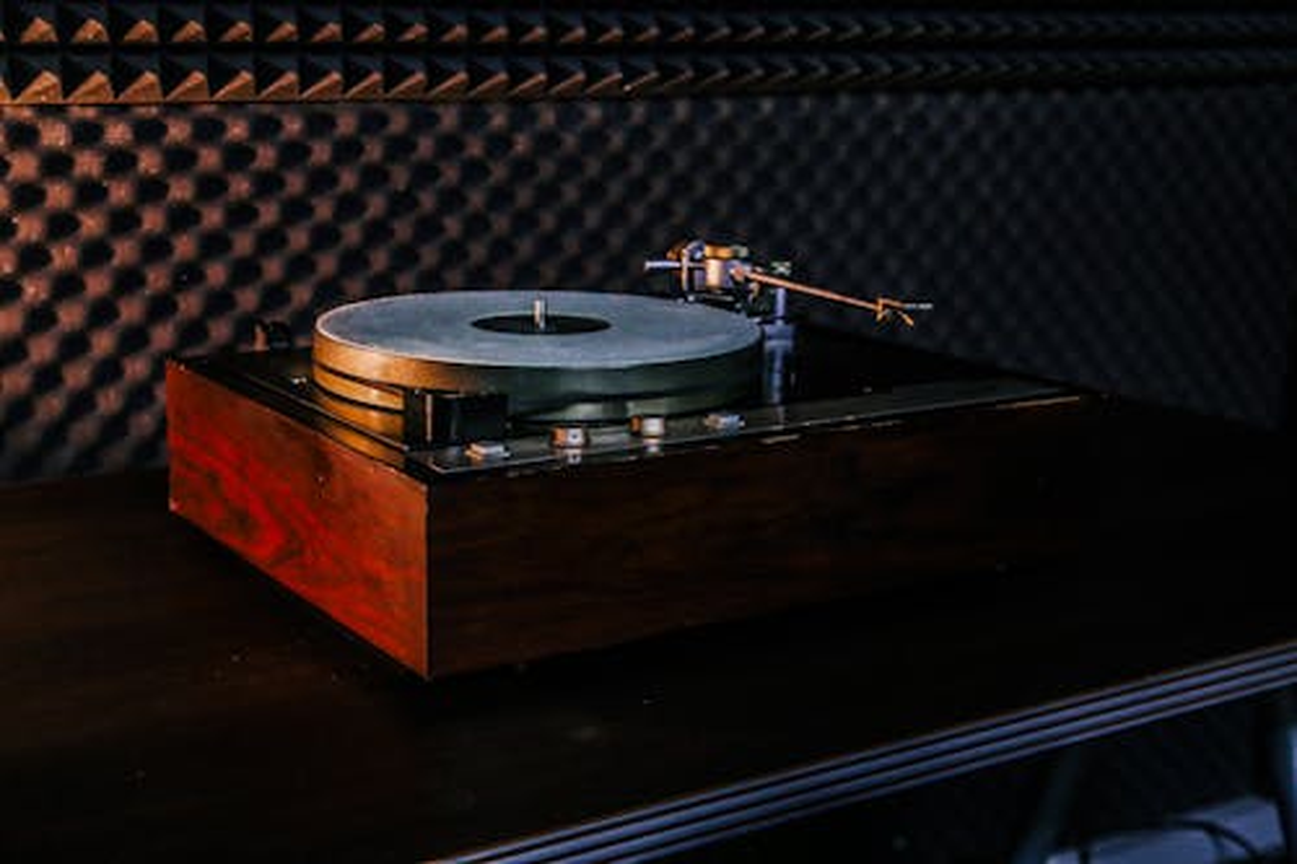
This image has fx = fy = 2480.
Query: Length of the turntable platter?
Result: about 29 cm
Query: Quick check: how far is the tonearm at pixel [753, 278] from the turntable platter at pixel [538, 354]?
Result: about 27 cm
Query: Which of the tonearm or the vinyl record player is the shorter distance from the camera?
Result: the vinyl record player
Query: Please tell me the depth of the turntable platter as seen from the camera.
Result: about 157 cm
